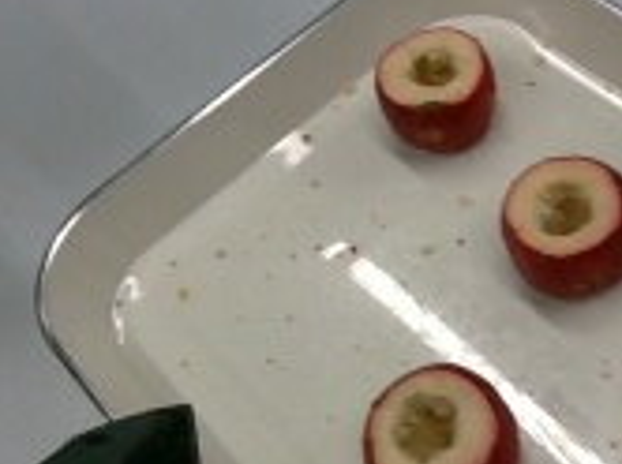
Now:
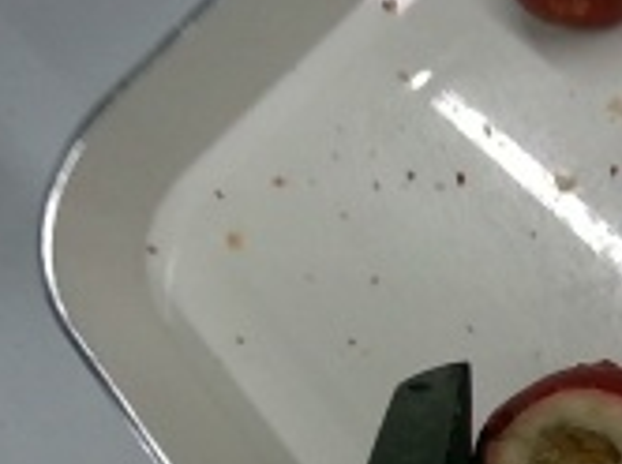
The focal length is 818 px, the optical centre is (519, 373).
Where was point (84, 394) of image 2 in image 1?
[52, 412]
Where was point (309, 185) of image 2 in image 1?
[242, 256]
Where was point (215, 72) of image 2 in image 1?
[177, 179]
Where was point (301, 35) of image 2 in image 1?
[242, 157]
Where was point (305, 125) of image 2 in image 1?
[242, 216]
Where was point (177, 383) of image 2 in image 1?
[133, 393]
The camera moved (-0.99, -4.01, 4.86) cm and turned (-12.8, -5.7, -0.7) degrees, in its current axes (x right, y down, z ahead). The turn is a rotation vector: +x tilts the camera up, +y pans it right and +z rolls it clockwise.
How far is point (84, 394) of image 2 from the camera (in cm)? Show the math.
Match in image 1: (52, 412)
Lens distortion: small
With the camera's turn undone = (52, 412) rotated by (12.8, 5.7, 0.7) degrees = (149, 225)
Disparity in y = 225 − 394 = -169 px
Pixels from centre = 225 − 373 = -148 px
Depth = (focal length × move down − pixels from centre × move ahead) / disparity = (818 × (-4.01) − (-148) × 4.86) / (-169) = (-3280.18 − (-719.28)) / (-169) = -2560.9 / (-169) = 15.2 cm
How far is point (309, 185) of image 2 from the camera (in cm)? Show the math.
Match in image 1: (242, 256)
Lens distortion: small
With the camera's turn undone = (242, 256) rotated by (12.8, 5.7, 0.7) degrees = (319, 63)
Disparity in y = 63 − 185 = -122 px
Pixels from centre = 63 − 373 = -310 px
Depth = (focal length × move down − pixels from centre × move ahead) / disparity = (818 × (-4.01) − (-310) × 4.86) / (-122) = (-3280.18 − (-1506.6)) / (-122) = -1773.58 / (-122) = 14.5 cm
